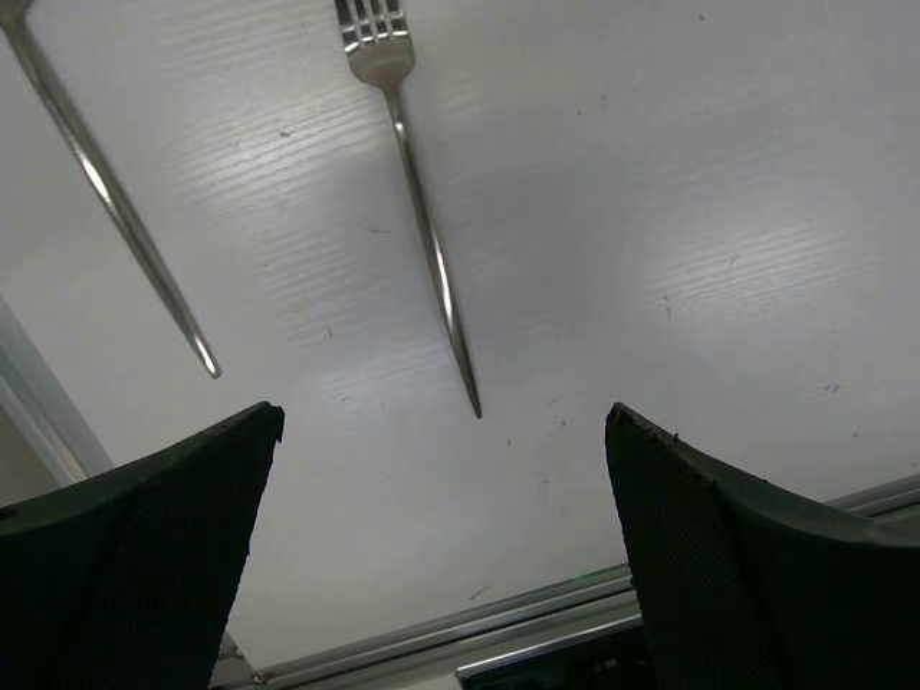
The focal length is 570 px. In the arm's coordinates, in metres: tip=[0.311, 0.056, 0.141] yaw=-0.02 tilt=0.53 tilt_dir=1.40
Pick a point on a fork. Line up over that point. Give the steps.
Fork: pixel (375, 29)
Spot straight below the gripper: (424, 287)
Gap right in the image ~ -0.018 m
Gap up in the image ~ 0.110 m
Image right, in the arm's axes = (cos(yaw), sin(yaw)) = (cos(-0.02), sin(-0.02)) = (1.000, -0.020)
Image up, in the arm's axes = (-sin(yaw), cos(yaw)) = (0.020, 1.000)
Move = gap right * image right + gap up * image up = -0.018 * (1.000, -0.020) + 0.110 * (0.020, 1.000) = (-0.016, 0.110) m
New position = tip + move = (0.311, 0.056) + (-0.016, 0.110) = (0.295, 0.166) m
Distance to move = sqrt((-0.016)**2 + 0.110**2) = 0.111 m
Already lined up (within 0.02 m)? 0.111 >= 0.02, so no
